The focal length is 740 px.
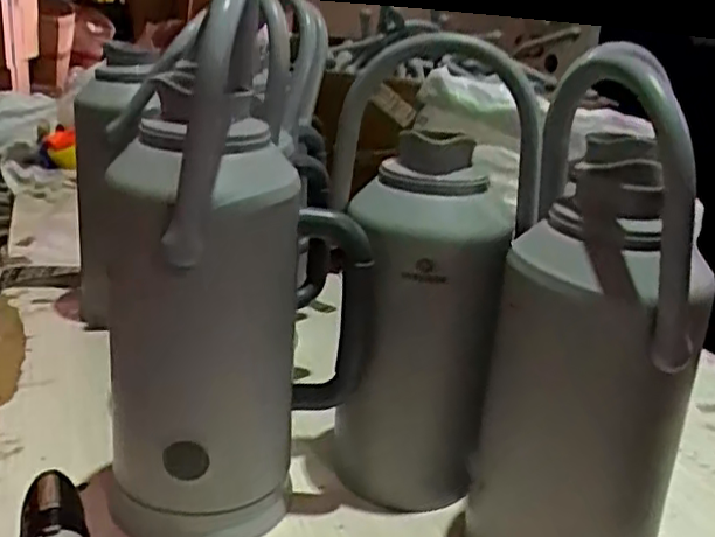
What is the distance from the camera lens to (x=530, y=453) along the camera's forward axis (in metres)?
0.600

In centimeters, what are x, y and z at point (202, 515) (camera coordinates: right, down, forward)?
(-13.4, 21.4, 64.1)

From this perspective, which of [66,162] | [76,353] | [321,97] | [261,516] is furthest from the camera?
[66,162]

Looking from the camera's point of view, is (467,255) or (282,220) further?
(467,255)

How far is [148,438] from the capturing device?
2.151 feet

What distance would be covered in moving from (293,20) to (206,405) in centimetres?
43.5

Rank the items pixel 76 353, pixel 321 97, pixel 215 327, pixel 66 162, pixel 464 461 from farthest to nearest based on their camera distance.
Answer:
pixel 66 162, pixel 321 97, pixel 76 353, pixel 464 461, pixel 215 327

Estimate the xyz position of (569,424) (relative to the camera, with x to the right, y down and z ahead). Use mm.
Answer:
(162, 119, 566)

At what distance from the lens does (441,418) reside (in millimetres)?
717

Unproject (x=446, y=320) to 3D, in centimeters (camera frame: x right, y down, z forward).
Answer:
(8.0, 4.6, 66.1)

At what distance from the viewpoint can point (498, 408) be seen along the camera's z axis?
2.055ft

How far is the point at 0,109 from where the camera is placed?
1846 mm

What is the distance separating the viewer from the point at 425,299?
0.642 metres

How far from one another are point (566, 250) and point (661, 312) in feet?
0.257

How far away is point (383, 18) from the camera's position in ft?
4.268

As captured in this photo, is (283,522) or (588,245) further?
(283,522)

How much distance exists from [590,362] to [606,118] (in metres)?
0.450

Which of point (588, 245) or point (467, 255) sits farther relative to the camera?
point (467, 255)

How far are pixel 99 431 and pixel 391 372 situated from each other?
1.034ft

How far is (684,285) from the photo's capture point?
1.625 feet

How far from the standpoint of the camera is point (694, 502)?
29.02 inches

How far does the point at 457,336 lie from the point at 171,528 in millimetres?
301

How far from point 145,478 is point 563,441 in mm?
358
